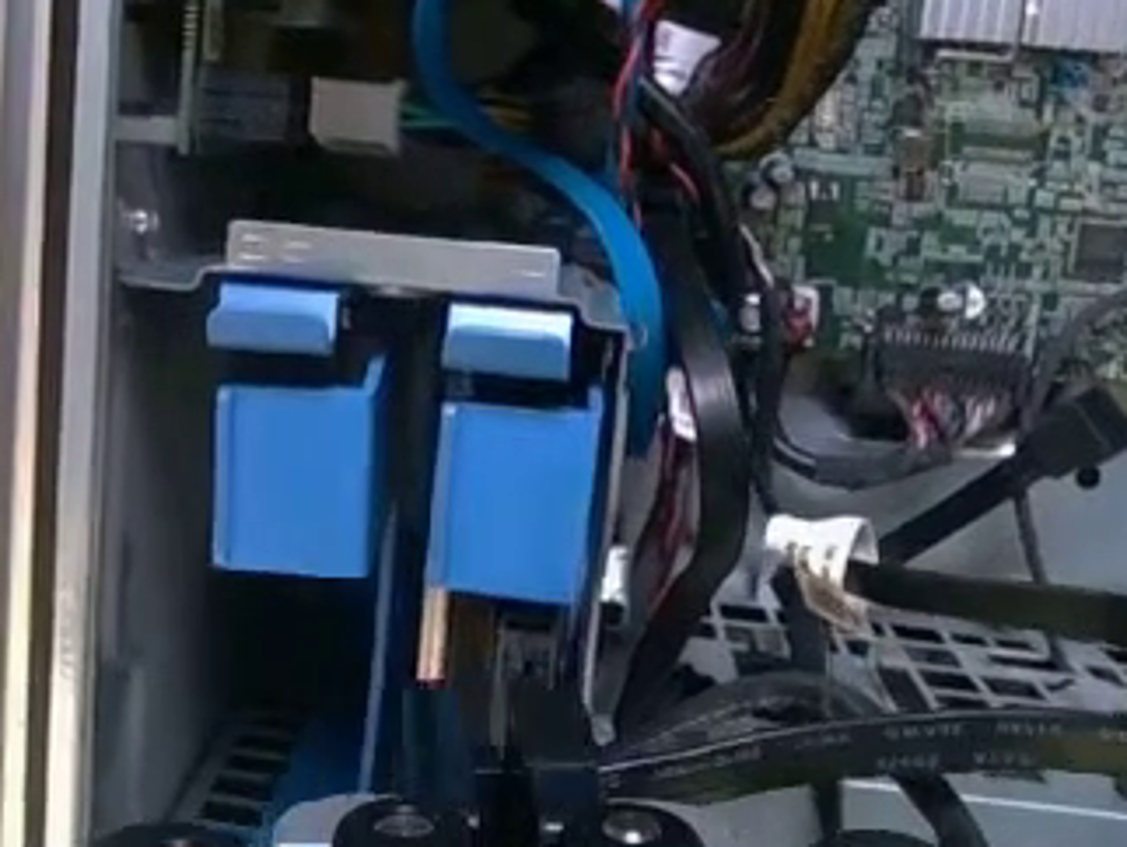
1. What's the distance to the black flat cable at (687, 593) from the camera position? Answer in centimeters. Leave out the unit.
23.1
